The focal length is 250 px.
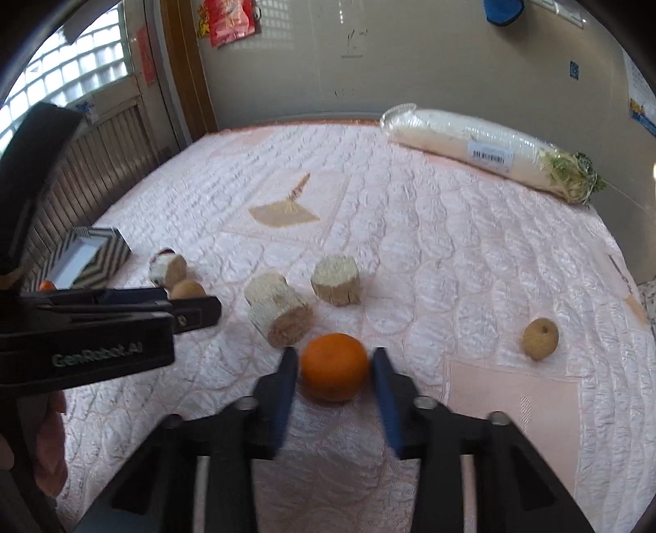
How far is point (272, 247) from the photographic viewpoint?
0.19 m

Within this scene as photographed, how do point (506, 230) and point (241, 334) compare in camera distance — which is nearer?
point (241, 334)

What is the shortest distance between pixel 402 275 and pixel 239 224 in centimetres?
15.2

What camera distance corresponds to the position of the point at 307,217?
0.21 metres

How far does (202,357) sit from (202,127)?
789mm

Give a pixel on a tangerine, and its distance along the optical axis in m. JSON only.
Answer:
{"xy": [334, 365], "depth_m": 0.103}

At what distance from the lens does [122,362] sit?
0.197 ft

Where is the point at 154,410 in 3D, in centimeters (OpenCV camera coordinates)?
(-10.7, 7.3, 11.4)

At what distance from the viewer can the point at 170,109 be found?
48.5 centimetres

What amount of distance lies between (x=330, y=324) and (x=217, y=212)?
18.4 cm

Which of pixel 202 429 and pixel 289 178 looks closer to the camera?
pixel 202 429

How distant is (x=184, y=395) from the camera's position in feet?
0.40

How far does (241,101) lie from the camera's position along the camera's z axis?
559mm

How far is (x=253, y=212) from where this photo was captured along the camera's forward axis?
23.0 centimetres

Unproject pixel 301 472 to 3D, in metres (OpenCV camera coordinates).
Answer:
(-0.013, 0.083, 0.094)

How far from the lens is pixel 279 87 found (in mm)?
507

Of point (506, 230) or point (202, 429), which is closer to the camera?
point (202, 429)

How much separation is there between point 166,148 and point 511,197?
81.9 centimetres
